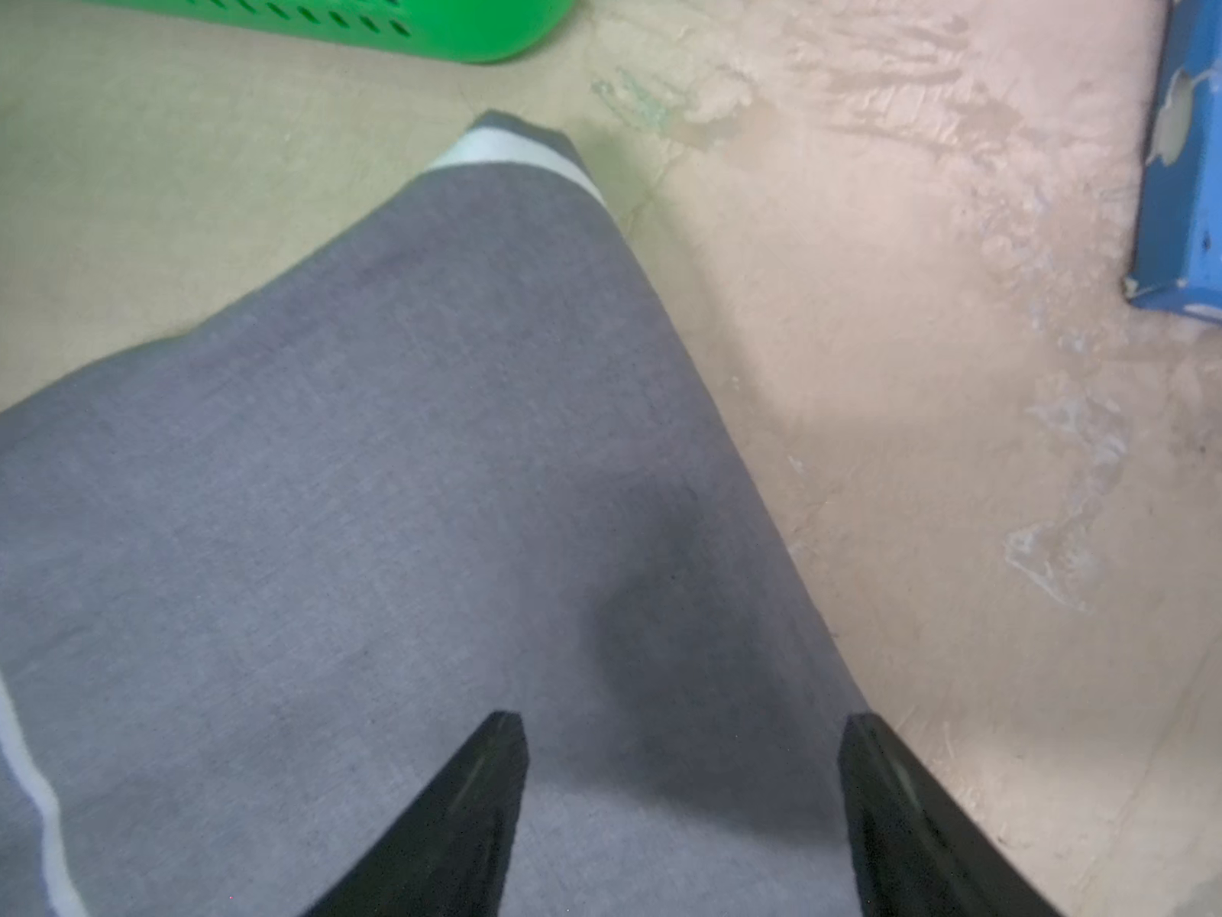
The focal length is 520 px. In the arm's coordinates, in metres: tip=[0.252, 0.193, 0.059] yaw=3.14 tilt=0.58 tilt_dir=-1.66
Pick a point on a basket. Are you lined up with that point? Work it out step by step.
Basket: pixel (456, 30)
Where the gripper would land: (680, 696)
Error right in the picture: about -0.057 m
Error up in the picture: about 0.151 m
Picture right, in the arm's axes = (cos(yaw), sin(yaw)) = (cos(3.14), sin(3.14)) = (-1.000, 0.002)
Picture up, in the arm's axes = (-sin(yaw), cos(yaw)) = (-0.002, -1.000)
Move = error right * picture right + error up * picture up = -0.057 * (-1.000, 0.002) + 0.151 * (-0.002, -1.000) = (0.057, -0.151) m
New position = tip + move = (0.252, 0.193) + (0.057, -0.151) = (0.309, 0.042) m
Length of the move = sqrt(0.057^2 + (-0.151)^2) = 0.161 m
Lined up (within 0.02 m)? 0.161 >= 0.02, so no
